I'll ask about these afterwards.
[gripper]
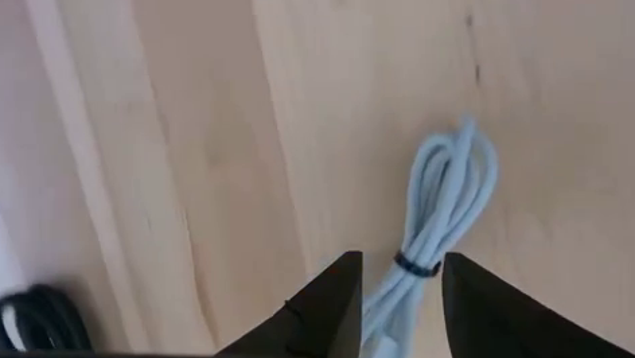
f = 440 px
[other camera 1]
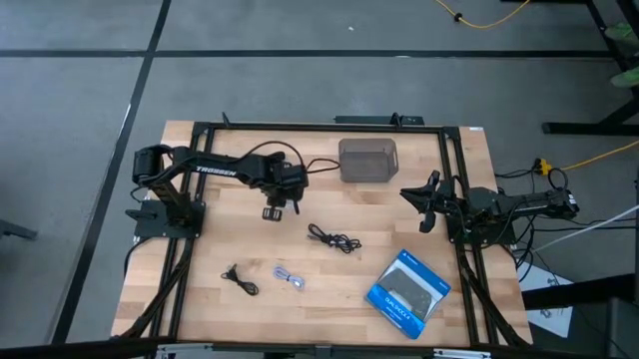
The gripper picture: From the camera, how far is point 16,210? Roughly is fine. Its depth is about 20 cm.
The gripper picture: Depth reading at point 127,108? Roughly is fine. It's about 18 cm away.
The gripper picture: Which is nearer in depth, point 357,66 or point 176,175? Point 357,66 sits closer.
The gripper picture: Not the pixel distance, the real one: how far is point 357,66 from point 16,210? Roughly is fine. That's roughly 16 cm.
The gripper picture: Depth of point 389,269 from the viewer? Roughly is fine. Looks like 16 cm.
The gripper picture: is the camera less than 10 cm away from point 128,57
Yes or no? no
